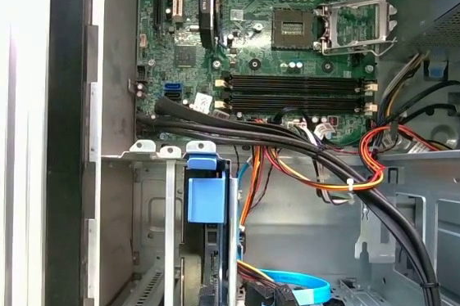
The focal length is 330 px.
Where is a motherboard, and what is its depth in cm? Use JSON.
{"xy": [240, 43], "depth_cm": 33.0}
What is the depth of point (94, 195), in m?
0.179
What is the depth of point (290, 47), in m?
0.328
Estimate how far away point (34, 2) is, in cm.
34.4
